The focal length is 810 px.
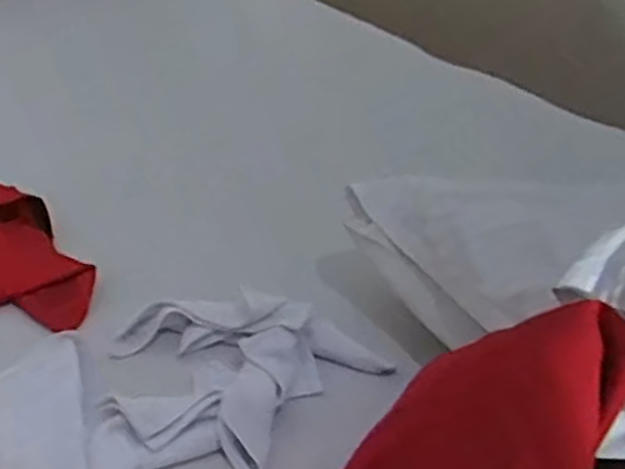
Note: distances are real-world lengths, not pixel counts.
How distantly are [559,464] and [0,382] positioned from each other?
1.777 ft

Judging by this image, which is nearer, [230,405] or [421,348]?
[230,405]

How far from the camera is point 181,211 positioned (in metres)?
1.264

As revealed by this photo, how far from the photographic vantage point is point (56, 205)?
4.309 ft

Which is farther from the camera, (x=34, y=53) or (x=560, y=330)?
(x=34, y=53)

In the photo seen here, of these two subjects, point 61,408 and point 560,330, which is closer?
point 560,330

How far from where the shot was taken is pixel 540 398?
1.990 feet

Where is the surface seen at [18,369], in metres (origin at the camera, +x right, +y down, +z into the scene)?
(-0.305, 0.140, 0.818)

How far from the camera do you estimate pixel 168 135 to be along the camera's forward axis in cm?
125.0

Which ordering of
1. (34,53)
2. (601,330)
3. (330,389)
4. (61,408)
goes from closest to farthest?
(601,330) → (61,408) → (330,389) → (34,53)

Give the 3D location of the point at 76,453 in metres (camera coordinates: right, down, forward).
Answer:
(-0.218, 0.201, 0.722)

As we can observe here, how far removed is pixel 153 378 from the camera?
2.767 ft

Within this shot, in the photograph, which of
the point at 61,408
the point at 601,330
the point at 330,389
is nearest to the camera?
the point at 601,330

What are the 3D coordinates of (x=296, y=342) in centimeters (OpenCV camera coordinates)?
(-1.8, 12.0, 89.2)

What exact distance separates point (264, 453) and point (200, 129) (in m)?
0.600

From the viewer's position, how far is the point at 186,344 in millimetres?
881

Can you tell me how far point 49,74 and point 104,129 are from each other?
0.145 m

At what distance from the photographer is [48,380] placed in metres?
0.803

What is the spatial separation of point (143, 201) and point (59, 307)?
39.0 cm

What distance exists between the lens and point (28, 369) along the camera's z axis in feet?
2.683

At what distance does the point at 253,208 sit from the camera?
1.179 meters

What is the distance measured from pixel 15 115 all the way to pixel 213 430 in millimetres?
769

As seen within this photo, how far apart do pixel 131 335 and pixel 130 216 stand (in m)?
0.451
